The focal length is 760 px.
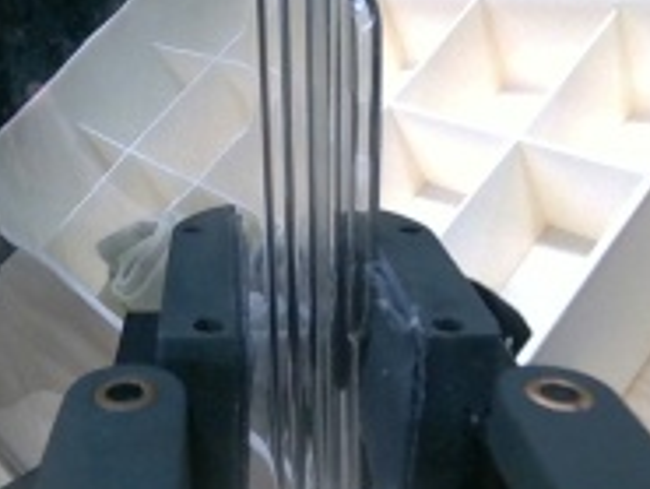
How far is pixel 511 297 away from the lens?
0.916 feet

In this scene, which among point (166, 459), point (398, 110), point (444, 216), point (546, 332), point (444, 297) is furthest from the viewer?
point (444, 216)

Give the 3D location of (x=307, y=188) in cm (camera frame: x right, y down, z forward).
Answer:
(-0.2, -0.6, 8.5)

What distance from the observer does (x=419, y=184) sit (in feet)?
1.05

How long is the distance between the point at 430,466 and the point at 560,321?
4.42 inches

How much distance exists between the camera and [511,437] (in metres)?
0.07

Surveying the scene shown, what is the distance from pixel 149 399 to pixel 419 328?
2.8 centimetres

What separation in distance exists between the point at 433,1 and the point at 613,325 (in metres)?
0.18

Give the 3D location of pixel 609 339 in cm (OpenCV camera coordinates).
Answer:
(7.4, 2.5, 21.3)

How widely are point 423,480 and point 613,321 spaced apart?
0.476ft

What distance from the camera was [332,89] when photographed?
0.08m

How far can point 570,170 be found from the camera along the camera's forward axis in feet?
0.82

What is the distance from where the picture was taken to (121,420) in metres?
0.06

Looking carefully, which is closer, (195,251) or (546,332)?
(195,251)

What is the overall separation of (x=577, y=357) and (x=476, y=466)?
0.428 feet

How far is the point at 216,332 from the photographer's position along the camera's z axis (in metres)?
0.08

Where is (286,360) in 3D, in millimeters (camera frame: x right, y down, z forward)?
(-5, 14, 91)

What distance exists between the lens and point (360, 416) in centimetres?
9.4

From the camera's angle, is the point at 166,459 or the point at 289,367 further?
the point at 289,367

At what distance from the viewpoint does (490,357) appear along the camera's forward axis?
7.8cm

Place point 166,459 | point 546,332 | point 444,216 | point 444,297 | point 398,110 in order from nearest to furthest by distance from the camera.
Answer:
point 166,459
point 444,297
point 546,332
point 398,110
point 444,216

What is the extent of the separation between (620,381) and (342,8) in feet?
0.62

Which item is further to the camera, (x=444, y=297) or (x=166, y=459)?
(x=444, y=297)
